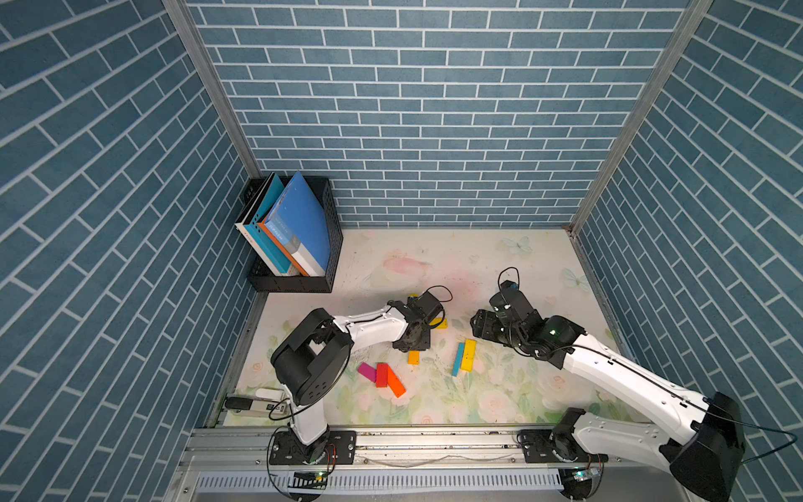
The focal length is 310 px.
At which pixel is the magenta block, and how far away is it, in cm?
(364, 370), 87.2 cm
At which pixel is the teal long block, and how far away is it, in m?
(459, 354), 0.877 m
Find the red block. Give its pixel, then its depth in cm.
(382, 377), 84.3 cm
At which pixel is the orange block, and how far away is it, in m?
(395, 384), 0.851 m
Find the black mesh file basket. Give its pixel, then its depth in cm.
(261, 275), 105.3 cm
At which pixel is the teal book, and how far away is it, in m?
(248, 223), 0.815 m
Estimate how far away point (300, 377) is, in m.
0.47
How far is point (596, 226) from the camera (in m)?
1.15
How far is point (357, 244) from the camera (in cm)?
119.3
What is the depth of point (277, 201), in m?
0.88
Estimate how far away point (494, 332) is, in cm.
69.9
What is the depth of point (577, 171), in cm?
107.4
